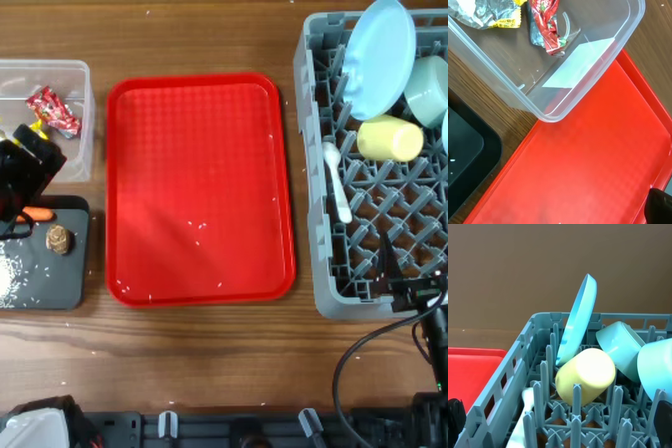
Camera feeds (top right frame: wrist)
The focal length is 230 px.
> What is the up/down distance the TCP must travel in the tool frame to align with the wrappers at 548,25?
Up: 5.4 cm
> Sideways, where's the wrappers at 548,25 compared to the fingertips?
Right: 1.3 cm
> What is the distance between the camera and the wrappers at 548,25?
Approximately 28.7 cm
